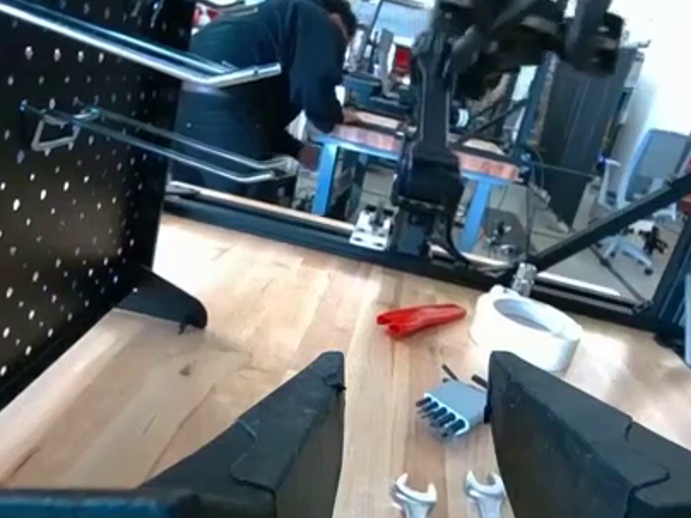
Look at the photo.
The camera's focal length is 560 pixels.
Tell me how far into the scene the spot at pixel 96,209 sits, measured from the camera.
Answer:
39.3 cm.
Guess how far the spot at pixel 596,76 is from the lens.
Answer:
49.7 cm.
Would you say the spot at pixel 575,448 is behind the spot at pixel 29,368, depth-wise, from the camera's view? (yes/no)
Answer:
No.
I want to know how far the spot at pixel 96,209 is from the spot at pixel 575,448.
Answer:
38.6 cm.
